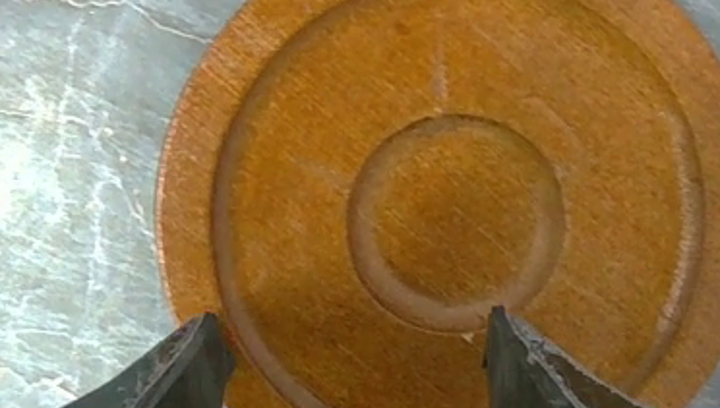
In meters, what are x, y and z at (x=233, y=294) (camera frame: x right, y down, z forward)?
(-0.024, 0.017, 0.157)

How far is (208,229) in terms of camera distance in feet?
0.51

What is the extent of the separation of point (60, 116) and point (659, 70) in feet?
0.37

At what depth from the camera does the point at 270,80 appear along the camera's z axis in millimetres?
153

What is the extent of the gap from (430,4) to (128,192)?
0.07 meters

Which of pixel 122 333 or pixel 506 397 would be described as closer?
pixel 506 397

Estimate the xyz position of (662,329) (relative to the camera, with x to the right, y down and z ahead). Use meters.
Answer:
(0.056, 0.023, 0.154)

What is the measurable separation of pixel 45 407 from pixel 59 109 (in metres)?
0.06

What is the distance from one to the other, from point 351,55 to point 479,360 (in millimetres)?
61

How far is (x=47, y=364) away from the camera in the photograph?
16.6 cm

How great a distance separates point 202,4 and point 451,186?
0.192ft

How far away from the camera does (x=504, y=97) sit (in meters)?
0.15

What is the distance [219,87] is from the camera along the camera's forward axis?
15.2 centimetres

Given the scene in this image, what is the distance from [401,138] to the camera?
0.15 m

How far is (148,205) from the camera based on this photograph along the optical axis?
6.44 inches

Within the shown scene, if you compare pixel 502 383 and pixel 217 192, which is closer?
pixel 502 383

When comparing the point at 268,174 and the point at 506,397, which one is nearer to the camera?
the point at 506,397

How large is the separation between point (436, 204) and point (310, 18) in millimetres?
41

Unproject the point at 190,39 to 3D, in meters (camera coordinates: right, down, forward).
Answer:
(-0.032, -0.031, 0.161)

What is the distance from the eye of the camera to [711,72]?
15.0 centimetres

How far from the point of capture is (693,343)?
0.15 meters
